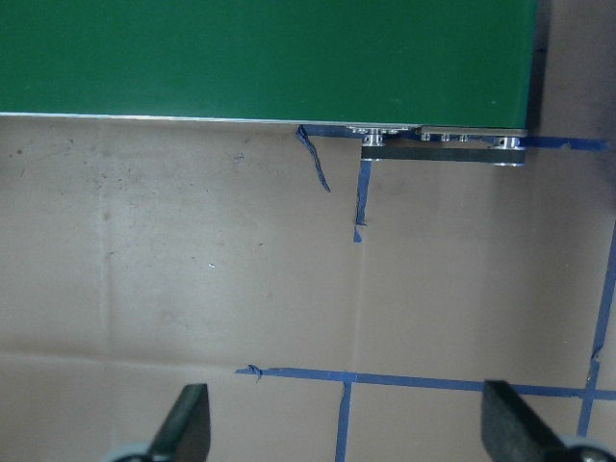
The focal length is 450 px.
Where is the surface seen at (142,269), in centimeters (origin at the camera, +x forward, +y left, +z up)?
(44.2, 16.5, -3.8)

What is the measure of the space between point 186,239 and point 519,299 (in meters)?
0.326

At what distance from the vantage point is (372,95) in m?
0.336

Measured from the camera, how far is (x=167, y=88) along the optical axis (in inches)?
13.45

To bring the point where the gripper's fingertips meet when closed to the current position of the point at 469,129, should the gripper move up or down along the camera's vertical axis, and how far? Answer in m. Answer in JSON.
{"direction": "up", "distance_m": 0.133}

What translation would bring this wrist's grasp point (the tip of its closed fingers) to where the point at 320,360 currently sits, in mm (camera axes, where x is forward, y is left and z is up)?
(289, 2, -72)

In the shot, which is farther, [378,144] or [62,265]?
[62,265]

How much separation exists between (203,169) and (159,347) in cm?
18.7

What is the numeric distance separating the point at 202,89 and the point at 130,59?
0.060 m

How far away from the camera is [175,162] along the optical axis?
42.3 centimetres

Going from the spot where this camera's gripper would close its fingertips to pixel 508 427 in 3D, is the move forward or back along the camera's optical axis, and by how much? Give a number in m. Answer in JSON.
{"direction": "back", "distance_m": 0.035}

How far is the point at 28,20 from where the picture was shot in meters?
0.340

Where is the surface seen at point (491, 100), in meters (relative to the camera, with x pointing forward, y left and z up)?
(0.332, -0.135, 0.097)

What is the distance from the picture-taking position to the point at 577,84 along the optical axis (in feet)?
1.292

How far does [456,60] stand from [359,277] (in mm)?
209

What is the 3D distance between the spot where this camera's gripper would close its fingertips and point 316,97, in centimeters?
23.8

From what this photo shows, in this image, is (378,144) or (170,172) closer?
(378,144)

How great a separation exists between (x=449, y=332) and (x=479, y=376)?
5.6 cm

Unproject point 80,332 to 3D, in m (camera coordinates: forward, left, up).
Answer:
(0.457, 0.235, -0.104)

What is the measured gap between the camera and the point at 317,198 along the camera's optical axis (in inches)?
16.61

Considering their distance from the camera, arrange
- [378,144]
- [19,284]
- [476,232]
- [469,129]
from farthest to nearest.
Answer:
[19,284] > [476,232] > [378,144] > [469,129]

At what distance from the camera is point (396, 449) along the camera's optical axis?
0.460 m

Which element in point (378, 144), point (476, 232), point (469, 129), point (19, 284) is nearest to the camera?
point (469, 129)

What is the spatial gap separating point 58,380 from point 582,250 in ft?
1.769

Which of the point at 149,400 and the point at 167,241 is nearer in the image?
the point at 167,241

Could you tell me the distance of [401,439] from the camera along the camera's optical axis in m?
0.458

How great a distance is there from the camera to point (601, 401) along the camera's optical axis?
17.38 inches
